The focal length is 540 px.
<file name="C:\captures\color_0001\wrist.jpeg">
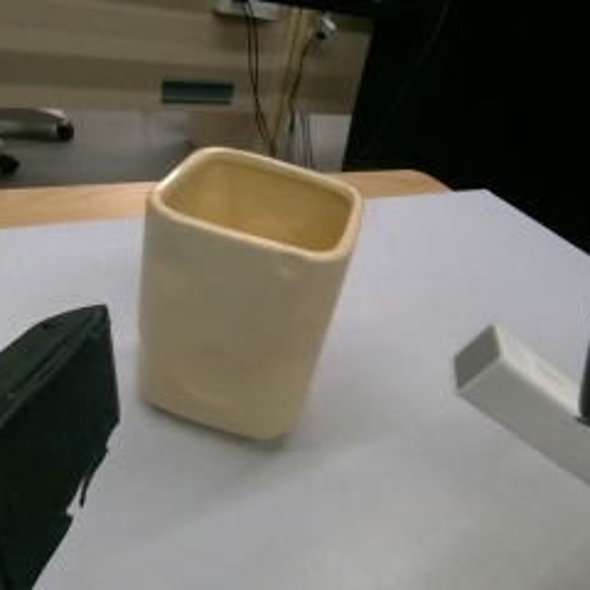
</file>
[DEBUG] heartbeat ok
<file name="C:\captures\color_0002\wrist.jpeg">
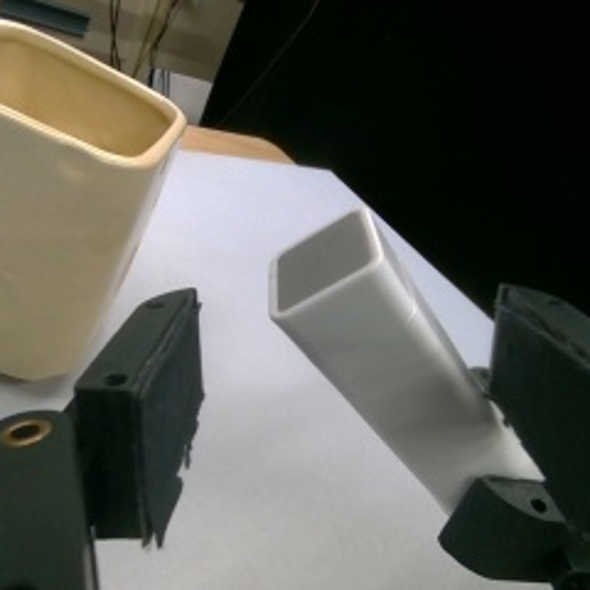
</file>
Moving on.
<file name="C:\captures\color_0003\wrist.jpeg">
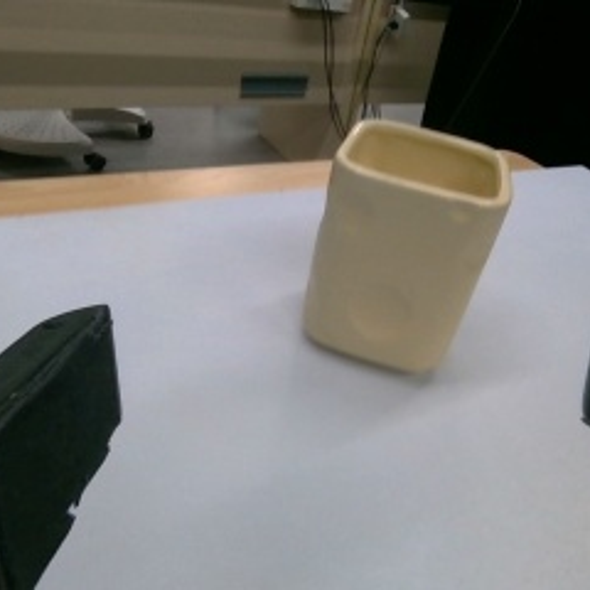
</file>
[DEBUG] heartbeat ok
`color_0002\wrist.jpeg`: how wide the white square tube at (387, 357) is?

0.021 m

